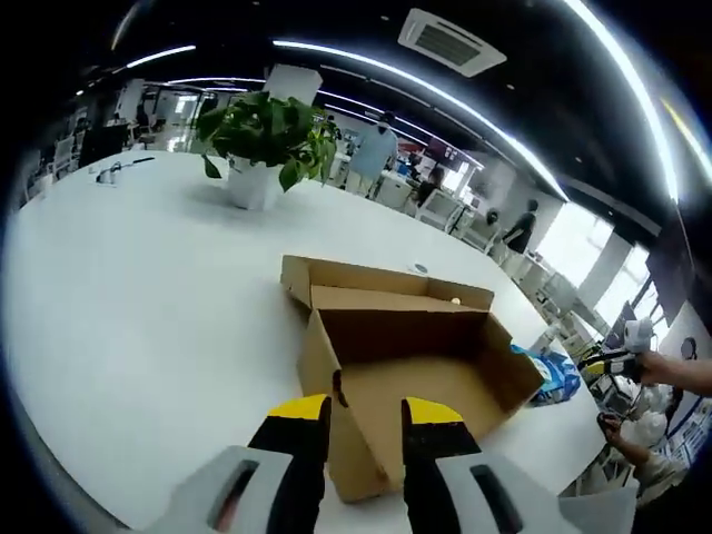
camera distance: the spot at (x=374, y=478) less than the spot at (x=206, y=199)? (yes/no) yes
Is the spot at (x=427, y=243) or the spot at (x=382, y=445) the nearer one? spot at (x=382, y=445)
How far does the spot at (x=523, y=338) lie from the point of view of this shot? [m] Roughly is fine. 0.55
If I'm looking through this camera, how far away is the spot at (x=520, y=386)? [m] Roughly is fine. 0.27
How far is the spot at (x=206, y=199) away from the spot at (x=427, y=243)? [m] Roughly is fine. 0.74
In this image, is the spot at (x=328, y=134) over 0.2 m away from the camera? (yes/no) yes
